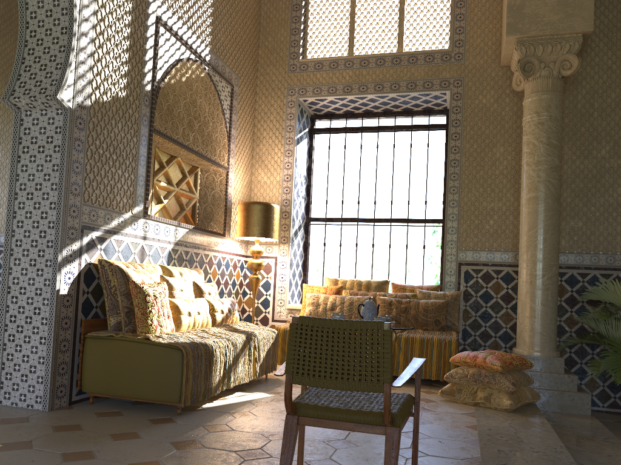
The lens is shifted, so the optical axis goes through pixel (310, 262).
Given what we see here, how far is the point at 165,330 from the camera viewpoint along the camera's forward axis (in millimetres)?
5970

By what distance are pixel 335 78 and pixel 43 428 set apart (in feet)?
25.4

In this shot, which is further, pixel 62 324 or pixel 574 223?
pixel 574 223

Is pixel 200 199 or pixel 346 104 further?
pixel 346 104

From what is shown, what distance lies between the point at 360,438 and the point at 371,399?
1.56 metres

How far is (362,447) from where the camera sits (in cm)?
471

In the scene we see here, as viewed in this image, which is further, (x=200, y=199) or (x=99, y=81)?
(x=200, y=199)

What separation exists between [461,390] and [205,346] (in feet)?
10.9

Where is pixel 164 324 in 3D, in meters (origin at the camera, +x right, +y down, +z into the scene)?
(-1.63, 0.69, 5.97)

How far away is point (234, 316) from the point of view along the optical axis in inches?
309

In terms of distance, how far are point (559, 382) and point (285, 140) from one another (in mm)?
6260

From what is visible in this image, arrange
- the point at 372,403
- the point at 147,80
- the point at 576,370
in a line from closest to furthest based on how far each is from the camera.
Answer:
the point at 372,403 < the point at 147,80 < the point at 576,370

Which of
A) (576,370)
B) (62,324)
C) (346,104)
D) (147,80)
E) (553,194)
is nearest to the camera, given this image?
(62,324)

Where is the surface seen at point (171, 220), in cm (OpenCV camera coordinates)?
(-196, -59, 755)

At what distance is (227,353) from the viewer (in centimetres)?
631

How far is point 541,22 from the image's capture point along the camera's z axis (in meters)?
8.05

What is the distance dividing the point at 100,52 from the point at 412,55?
5723 millimetres

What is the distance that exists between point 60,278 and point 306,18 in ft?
24.5

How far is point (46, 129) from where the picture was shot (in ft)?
18.4

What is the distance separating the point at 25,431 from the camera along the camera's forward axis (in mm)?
4698

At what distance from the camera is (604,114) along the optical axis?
8756mm

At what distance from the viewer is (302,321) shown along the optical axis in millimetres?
3259

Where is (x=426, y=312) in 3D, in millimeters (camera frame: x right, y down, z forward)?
(1855, 804, 8577)
